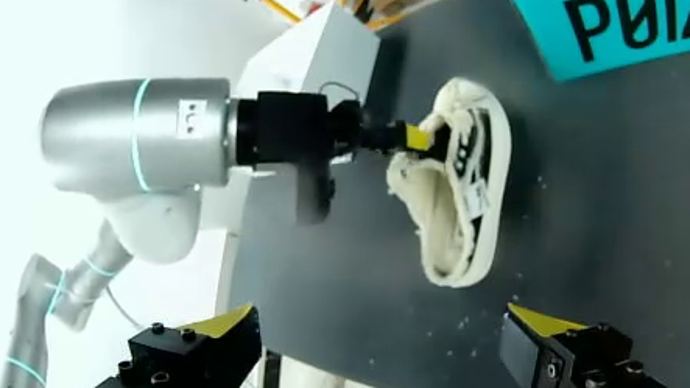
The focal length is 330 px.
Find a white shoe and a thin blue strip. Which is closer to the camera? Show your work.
White shoe: at (466, 106), depth ≈ 37.4 cm
Thin blue strip: at (140, 92), depth ≈ 19.9 cm
Compare the depths: 19.9 < 37.4
Answer: thin blue strip
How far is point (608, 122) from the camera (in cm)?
30.5
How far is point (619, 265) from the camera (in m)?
0.26
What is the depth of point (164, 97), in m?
0.21
